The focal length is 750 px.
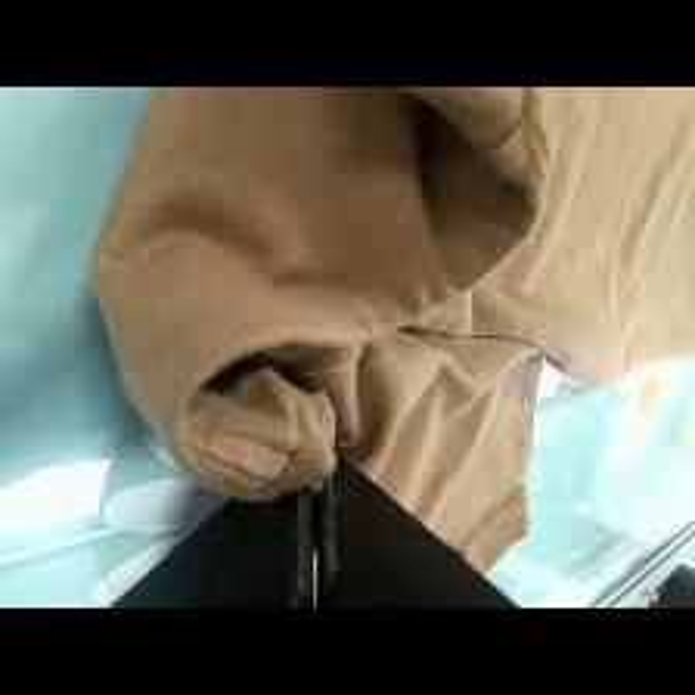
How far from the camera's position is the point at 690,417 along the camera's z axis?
533 millimetres

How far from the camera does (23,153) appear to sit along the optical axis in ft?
0.40
